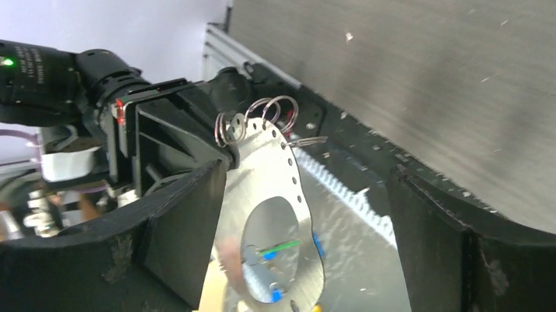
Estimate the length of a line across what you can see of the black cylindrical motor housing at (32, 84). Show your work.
True size ≈ 6.3 cm
Opposite edges: (31, 125), (33, 45)
Apparent size = √((33 - 31)² + (125 - 45)²) = 80 px
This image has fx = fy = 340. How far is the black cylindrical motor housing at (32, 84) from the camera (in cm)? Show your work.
Distance = focal length · true size / apparent size = 340 · 6.3 / 80 = 26.8 cm
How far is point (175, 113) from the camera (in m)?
0.233
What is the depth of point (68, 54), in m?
0.286
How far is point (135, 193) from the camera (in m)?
0.276
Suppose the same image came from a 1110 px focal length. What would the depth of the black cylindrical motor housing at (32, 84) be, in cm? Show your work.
Distance = focal length · true size / apparent size = 1110 · 6.3 / 80 = 87.4 cm
